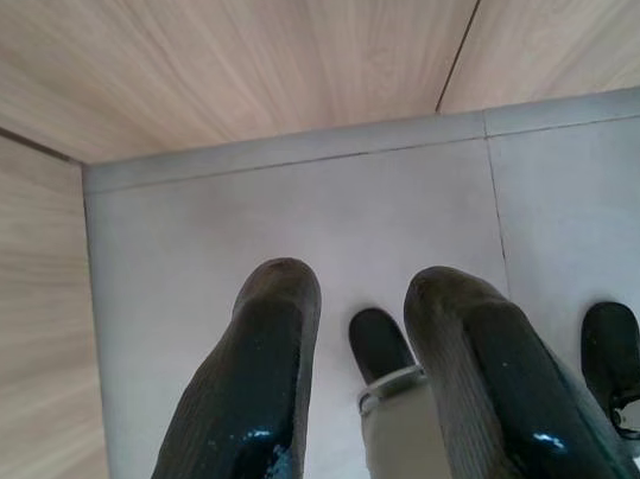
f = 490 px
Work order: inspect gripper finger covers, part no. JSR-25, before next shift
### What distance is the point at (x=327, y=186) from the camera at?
approx. 663 mm

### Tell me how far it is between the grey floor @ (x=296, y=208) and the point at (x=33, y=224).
approx. 317 mm

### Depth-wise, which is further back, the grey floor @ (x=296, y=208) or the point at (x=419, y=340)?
the grey floor @ (x=296, y=208)

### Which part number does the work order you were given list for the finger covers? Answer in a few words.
Part no. JSR-25

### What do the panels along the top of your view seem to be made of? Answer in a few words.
Light wood or wood-look laminate

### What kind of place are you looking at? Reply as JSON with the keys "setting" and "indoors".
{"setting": "tiled floor beside panels", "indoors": true}

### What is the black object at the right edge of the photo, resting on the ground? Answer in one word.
Shoe

